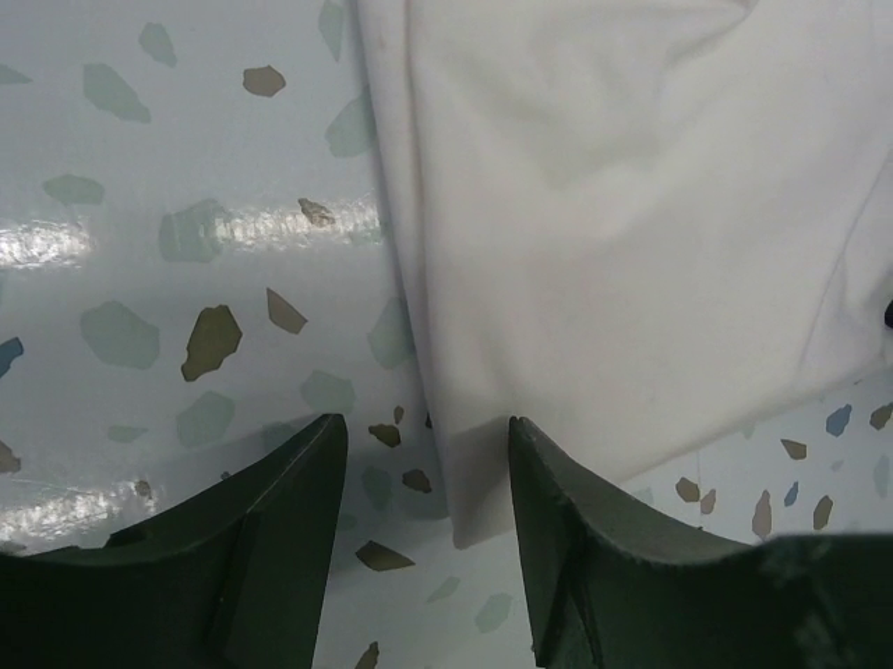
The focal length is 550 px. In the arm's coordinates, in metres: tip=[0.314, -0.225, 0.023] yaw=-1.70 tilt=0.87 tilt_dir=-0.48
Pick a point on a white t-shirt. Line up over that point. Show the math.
White t-shirt: at (616, 209)
Where the gripper would land: (410, 419)
Offset right in the picture ≈ 0.064 m
Offset up in the picture ≈ 0.065 m
Picture right, in the arm's axes = (cos(yaw), sin(yaw)) = (cos(-1.70), sin(-1.70)) = (-0.129, -0.992)
Picture up, in the arm's axes = (-sin(yaw), cos(yaw)) = (0.992, -0.129)
Move = offset right · picture right + offset up · picture up = 0.064 · (-0.129, -0.992) + 0.065 · (0.992, -0.129) = (0.056, -0.072) m
Goal = tip + move = (0.314, -0.225) + (0.056, -0.072) = (0.370, -0.297) m
Distance to move = √(0.056² + (-0.072)²) = 0.091 m
Already lined up (within 0.02 m)? 0.091 ≥ 0.02, so no
